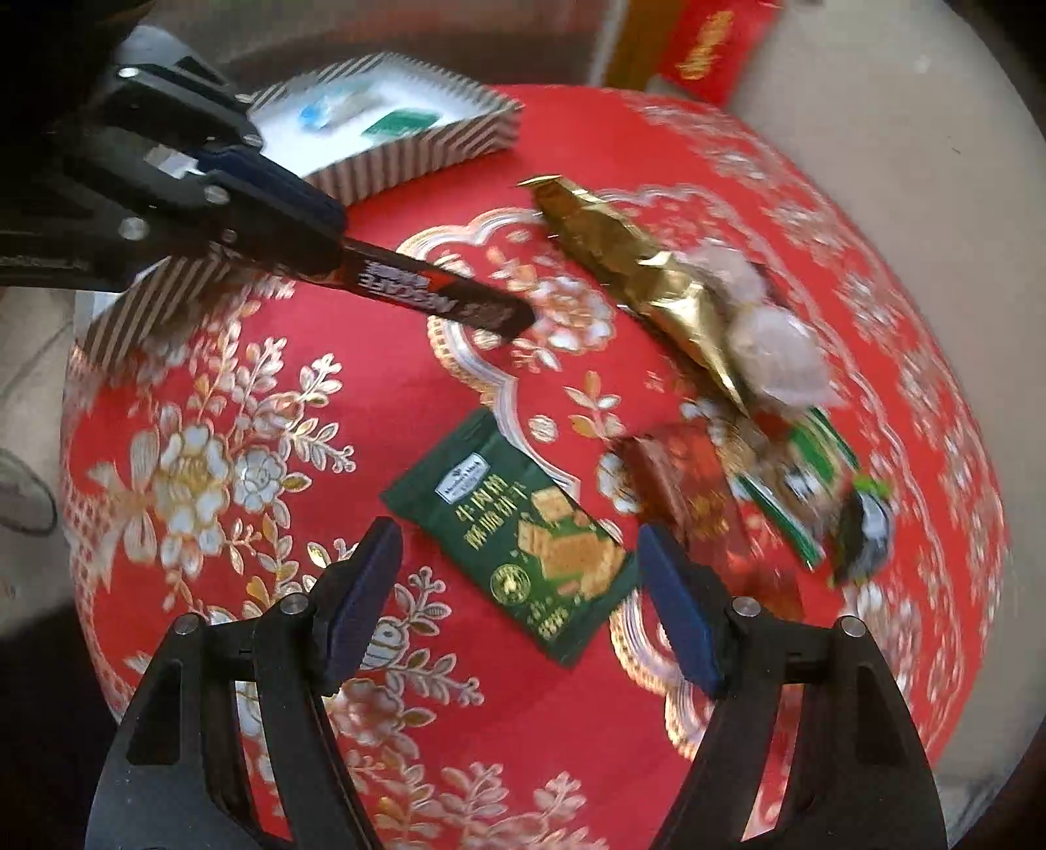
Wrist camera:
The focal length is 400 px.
Someone behind the camera has a finger on the dark green cracker packet @ (499,518). Should I tell them to slide it left or right to reach the gold wrapper @ (659,288)?
Answer:
right
A guess about which side of the dark green cracker packet @ (499,518) the gold wrapper @ (659,288) is on turned out correct. Which side was guessed, left or right?
Answer:
right
